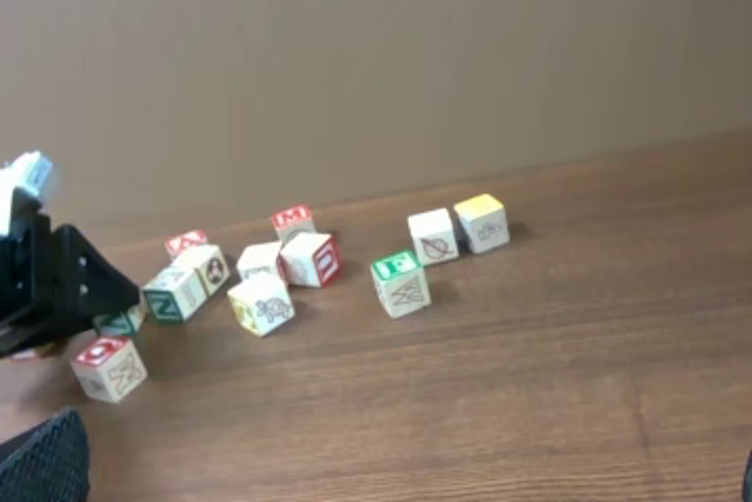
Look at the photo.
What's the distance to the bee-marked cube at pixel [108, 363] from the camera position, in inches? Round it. 17 in
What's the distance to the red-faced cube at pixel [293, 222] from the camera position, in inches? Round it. 22 in
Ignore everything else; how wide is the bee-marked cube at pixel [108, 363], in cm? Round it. 4 cm
